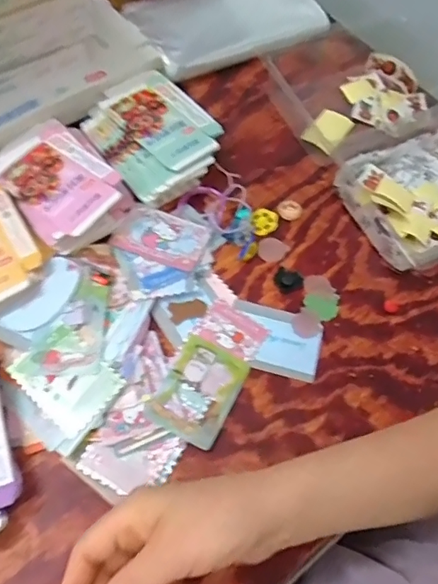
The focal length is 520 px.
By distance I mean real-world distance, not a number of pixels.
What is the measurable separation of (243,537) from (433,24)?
2.797 ft

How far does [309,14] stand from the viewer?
0.70 metres

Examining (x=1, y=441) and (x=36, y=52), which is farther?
(x=36, y=52)

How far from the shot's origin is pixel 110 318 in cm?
47.9

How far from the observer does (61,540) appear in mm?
408

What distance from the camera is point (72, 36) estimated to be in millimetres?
557

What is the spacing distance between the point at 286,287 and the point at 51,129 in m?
0.30

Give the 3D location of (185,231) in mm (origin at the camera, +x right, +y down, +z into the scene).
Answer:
(-35, -63, 540)

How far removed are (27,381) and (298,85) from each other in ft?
1.70

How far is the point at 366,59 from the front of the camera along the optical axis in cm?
67.7

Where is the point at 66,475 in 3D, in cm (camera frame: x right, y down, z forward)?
(-12.3, 14.7, 42.7)

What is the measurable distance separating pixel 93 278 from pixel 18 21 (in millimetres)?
255

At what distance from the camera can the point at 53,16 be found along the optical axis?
20.30 inches

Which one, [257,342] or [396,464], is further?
[257,342]

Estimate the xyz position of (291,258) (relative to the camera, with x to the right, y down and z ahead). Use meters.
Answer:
(0.076, -0.036, 0.548)

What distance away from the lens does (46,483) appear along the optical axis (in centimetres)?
42.5

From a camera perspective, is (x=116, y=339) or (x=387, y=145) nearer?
(x=116, y=339)

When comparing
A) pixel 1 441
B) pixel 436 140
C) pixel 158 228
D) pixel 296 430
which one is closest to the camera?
pixel 1 441

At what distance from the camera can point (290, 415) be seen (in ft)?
1.52

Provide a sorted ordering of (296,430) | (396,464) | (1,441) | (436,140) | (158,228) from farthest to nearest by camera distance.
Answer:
1. (436,140)
2. (158,228)
3. (296,430)
4. (1,441)
5. (396,464)

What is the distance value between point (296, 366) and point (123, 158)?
0.28 meters

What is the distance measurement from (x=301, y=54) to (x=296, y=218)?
0.852 ft

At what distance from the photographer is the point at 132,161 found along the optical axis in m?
0.55
